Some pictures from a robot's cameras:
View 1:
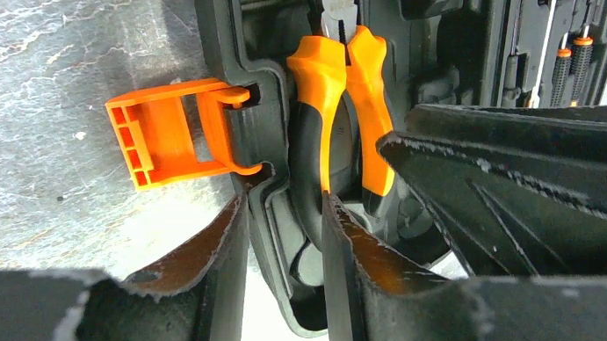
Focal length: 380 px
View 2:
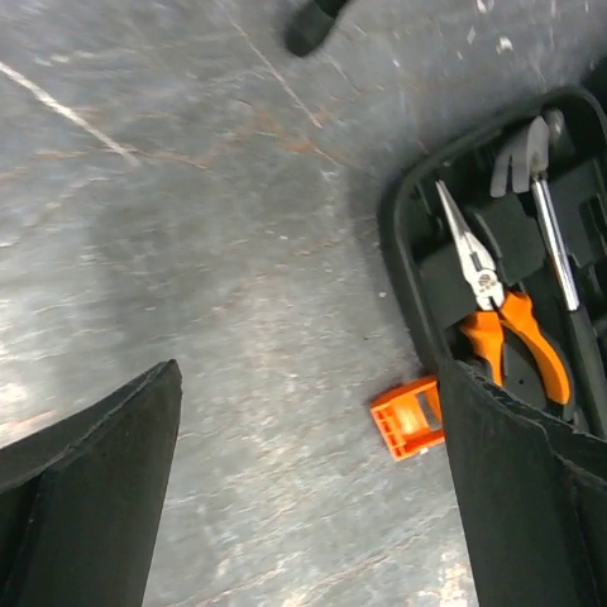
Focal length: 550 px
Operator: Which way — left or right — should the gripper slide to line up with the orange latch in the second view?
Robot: right
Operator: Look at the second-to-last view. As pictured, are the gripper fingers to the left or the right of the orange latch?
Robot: right
